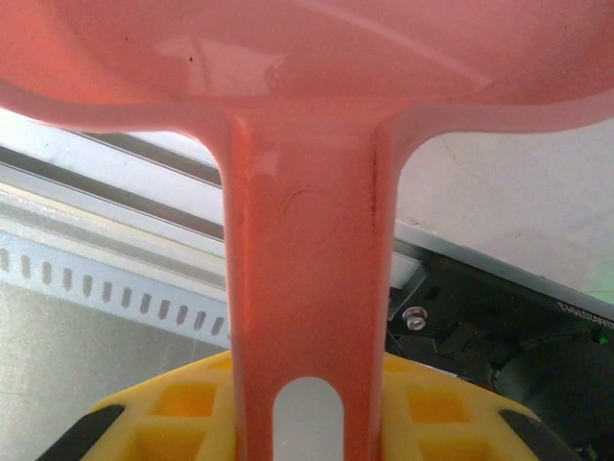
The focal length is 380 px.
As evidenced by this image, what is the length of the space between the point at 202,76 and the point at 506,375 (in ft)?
0.696

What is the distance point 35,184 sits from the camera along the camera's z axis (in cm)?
17.4

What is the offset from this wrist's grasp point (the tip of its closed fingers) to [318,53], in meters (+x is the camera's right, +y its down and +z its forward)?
(0.003, -0.096, 0.039)

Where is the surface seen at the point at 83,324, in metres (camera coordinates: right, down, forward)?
(-0.138, 0.058, 0.232)

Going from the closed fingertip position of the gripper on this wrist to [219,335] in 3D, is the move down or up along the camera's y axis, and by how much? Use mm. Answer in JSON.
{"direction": "down", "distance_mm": 31}

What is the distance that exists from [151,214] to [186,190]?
2.5cm

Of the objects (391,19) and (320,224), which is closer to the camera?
(320,224)

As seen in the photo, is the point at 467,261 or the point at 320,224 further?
the point at 467,261

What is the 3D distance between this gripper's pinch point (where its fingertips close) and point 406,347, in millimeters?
151

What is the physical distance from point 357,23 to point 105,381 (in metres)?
0.279

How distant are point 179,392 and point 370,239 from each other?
48 mm

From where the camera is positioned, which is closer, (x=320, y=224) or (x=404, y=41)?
(x=320, y=224)

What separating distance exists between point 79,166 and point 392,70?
0.140m

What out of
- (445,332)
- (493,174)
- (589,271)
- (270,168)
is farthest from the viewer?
(445,332)

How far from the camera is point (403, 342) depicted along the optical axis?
0.221 meters

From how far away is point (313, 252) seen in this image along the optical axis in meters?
0.062

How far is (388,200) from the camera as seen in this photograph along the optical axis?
2.31 inches

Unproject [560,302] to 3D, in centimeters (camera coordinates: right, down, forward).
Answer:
(14.2, 4.0, 20.7)

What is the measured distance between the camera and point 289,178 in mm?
60

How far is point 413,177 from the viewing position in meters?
0.166

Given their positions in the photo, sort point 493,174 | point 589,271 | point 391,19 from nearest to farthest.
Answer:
point 391,19 → point 493,174 → point 589,271

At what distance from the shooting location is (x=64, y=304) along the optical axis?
0.222m

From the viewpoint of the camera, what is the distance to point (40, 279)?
21.0 centimetres

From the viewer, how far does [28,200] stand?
0.179 m

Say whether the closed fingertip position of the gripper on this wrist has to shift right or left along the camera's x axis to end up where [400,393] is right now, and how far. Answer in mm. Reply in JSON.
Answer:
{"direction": "right", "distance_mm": 17}

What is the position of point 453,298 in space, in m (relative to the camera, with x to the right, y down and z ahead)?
(0.082, 0.038, 0.208)

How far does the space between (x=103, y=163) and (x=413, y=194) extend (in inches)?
5.49
